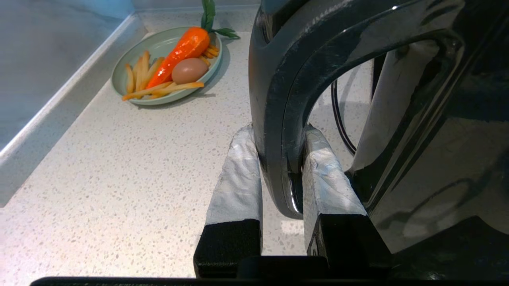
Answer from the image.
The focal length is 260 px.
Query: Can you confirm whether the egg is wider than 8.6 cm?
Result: no
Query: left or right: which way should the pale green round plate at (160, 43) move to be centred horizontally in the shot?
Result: right
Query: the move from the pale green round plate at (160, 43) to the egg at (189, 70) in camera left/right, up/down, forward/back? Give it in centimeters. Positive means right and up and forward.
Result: [8.3, -8.3, -9.8]
